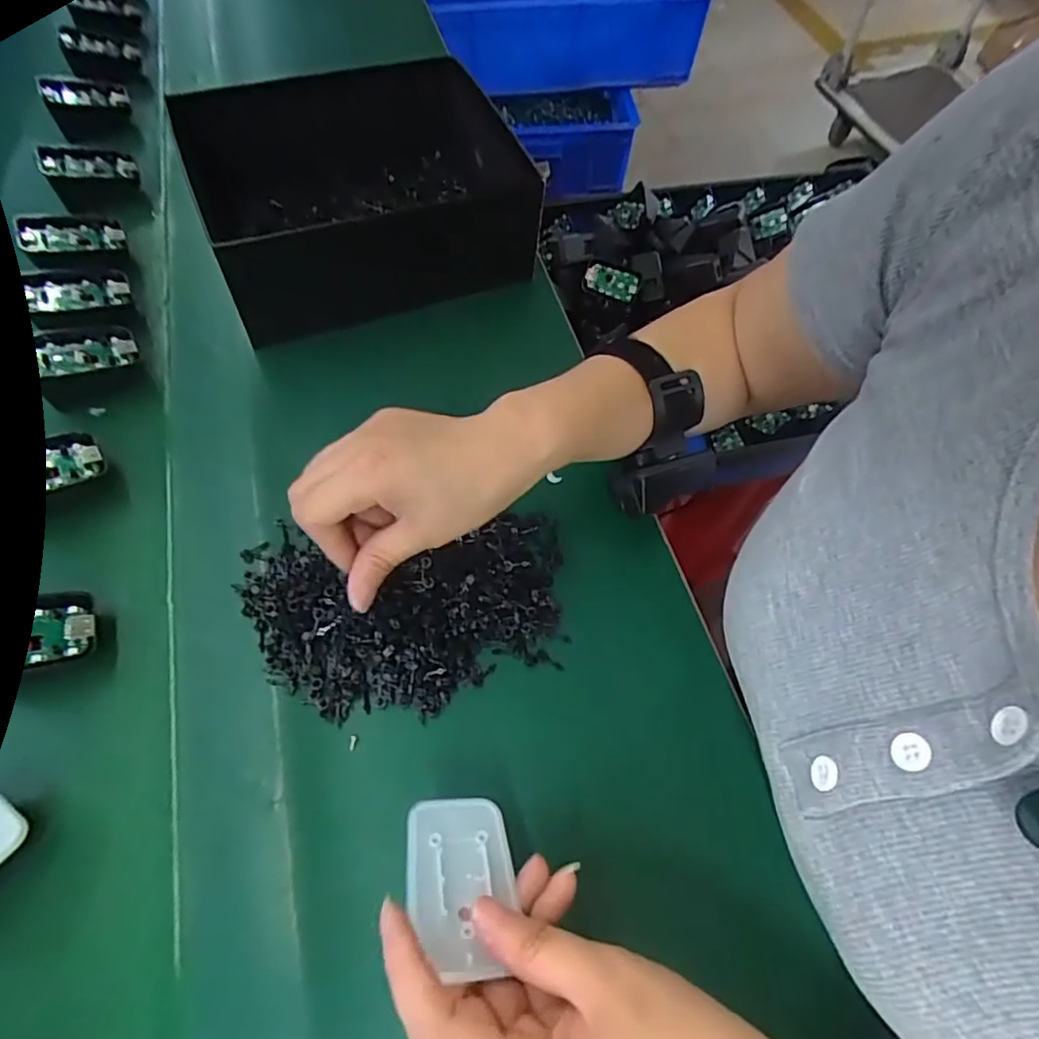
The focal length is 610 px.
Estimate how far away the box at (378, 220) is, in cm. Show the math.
Endpoints: (208, 240), (530, 159)
Real size ≈ 26.0 cm
Size in the image = √((530 - 208)² + (240 - 159)²) = 332 px
Distance = focal length · real size / size in the image = 610 · 26.0 / 332 = 47.8 cm
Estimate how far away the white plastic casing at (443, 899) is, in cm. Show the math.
Endpoints: (461, 798), (461, 985)
Real size ≈ 7.9 cm
Size in the image = 985 - 798 = 187 px
Distance = focal length · real size / size in the image = 610 · 7.9 / 187 = 25.8 cm
